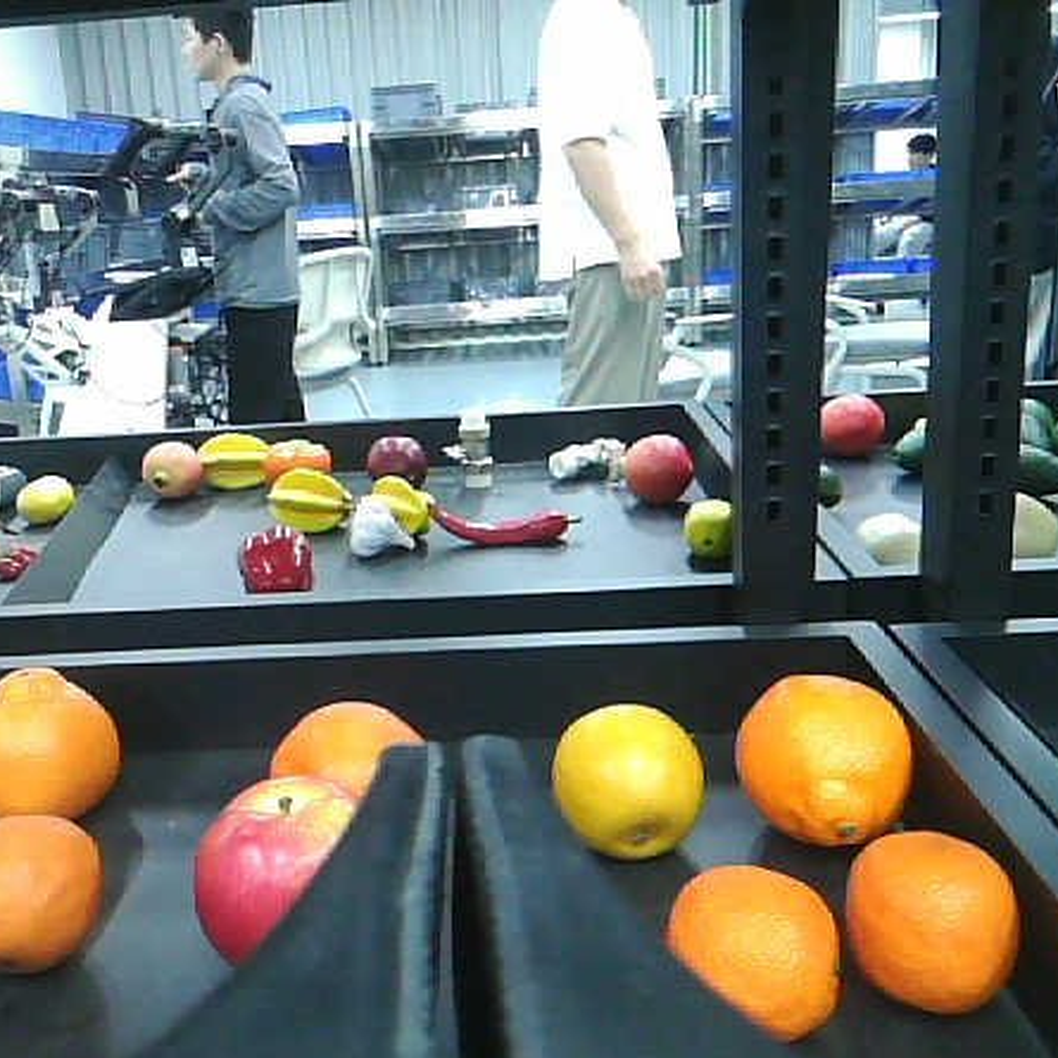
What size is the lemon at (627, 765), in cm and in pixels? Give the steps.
True size ≈ 8.4 cm
Edges: (627, 704), (627, 859)
Apparent size = 859 − 704 = 155 px
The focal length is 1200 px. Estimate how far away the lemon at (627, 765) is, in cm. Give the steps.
Distance from the camera = focal length × true size ÷ apparent size = 1200 × 8.4 ÷ 155 = 65.0 cm
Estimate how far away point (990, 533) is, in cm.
79.4
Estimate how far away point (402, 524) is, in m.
1.266
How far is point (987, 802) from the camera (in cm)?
58.2
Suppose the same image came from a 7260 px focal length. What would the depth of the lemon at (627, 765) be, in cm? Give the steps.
Distance from the camera = focal length × true size ÷ apparent size = 7260 × 8.4 ÷ 155 = 393.4 cm
